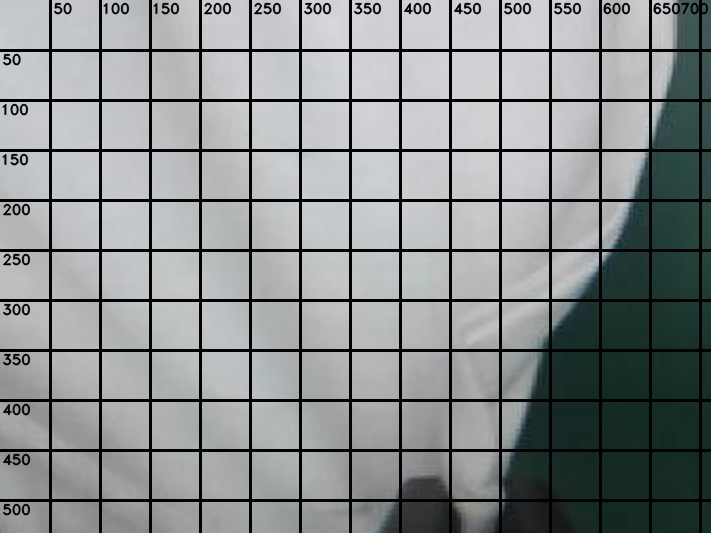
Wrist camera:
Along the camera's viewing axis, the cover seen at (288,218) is 6.7 inches out.
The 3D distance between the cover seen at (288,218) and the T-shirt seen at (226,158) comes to 0.6 inches.
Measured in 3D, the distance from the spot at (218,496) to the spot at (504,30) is 3.7 inches.
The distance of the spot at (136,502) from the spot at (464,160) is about 3.3 inches.
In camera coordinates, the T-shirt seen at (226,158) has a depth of 6.8 inches.
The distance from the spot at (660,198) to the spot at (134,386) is 3.9 inches.
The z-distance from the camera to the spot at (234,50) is 6.8 inches.
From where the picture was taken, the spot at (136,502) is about 7.2 inches away.
